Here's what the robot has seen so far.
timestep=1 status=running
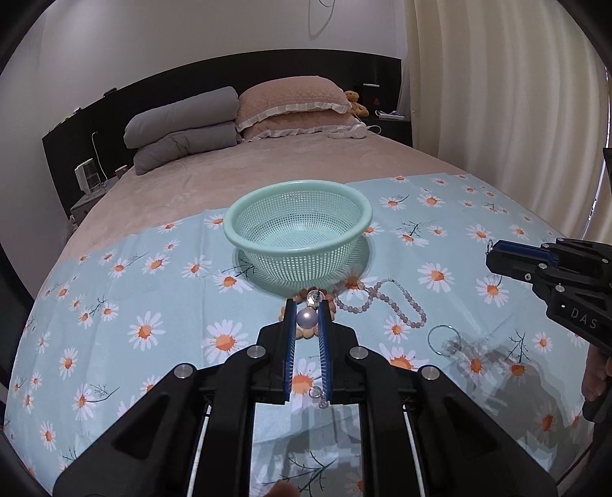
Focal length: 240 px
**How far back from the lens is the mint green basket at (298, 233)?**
Around 0.411 m.

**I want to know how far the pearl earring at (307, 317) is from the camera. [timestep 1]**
Estimated at 0.113 m.

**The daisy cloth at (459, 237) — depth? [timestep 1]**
Somewhere near 0.375 m.

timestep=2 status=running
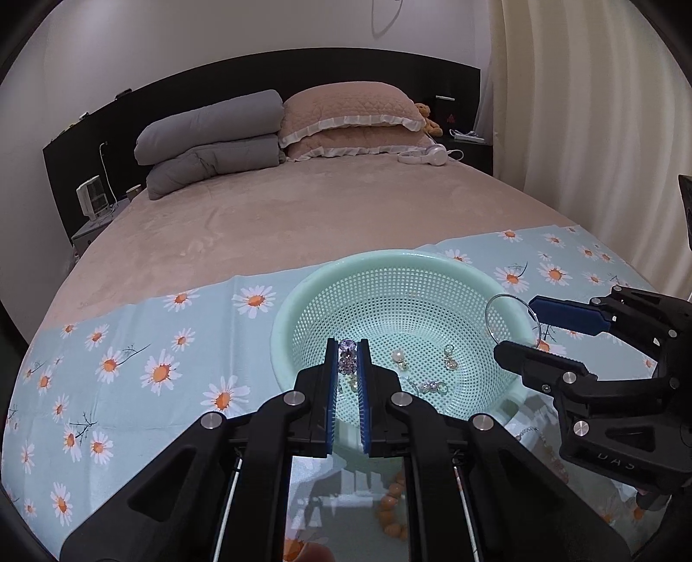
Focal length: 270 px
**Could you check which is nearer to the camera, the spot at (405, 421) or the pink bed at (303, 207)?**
It looks like the spot at (405, 421) is nearer.

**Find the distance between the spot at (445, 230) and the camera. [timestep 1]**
It's 0.397 m away.

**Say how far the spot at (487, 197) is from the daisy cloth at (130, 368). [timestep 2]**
approx 0.848 m

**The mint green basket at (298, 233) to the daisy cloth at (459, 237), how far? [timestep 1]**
approx 0.304 m

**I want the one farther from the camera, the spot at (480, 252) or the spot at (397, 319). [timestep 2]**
the spot at (480, 252)

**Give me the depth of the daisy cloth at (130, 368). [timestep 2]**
I'd say 0.244 m.

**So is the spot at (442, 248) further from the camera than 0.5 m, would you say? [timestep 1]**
No

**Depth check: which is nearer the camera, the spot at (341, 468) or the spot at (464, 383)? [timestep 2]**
The spot at (341, 468) is nearer.

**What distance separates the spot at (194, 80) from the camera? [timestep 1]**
Roughly 1.121 m from the viewpoint.

